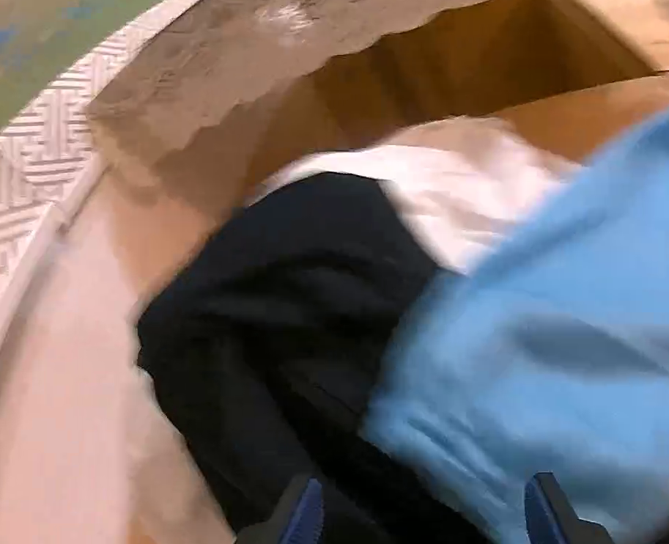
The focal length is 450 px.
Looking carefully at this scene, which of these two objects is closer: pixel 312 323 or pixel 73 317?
pixel 312 323

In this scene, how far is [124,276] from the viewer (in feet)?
1.657

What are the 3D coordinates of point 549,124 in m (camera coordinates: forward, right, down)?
(0.430, 0.219, -0.169)

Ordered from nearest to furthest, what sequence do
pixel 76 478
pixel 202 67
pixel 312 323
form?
pixel 312 323, pixel 76 478, pixel 202 67

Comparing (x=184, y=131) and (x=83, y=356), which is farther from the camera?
(x=184, y=131)

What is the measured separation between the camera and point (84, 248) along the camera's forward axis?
1.518ft

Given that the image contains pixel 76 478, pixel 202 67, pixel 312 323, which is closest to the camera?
pixel 312 323

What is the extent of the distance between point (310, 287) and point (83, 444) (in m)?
0.358

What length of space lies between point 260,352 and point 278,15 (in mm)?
389

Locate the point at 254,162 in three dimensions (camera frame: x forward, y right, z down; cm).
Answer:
(82.2, -15.3, -20.7)

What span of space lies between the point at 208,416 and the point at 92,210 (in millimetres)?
423

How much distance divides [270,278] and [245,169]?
66.1cm

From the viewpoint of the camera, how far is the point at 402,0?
0.394 metres

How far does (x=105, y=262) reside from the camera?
484 mm

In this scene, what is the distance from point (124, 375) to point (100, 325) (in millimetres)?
62

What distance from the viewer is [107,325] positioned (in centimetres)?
46.1

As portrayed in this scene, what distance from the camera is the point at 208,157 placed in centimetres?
70.9

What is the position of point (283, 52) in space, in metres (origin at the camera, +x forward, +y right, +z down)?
(0.449, -0.064, -0.239)

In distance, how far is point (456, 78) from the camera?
28.84 inches

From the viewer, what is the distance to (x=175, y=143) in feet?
1.796

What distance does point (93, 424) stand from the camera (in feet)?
1.311

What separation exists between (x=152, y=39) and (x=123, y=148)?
15.4 centimetres

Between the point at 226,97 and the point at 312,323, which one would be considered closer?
the point at 312,323
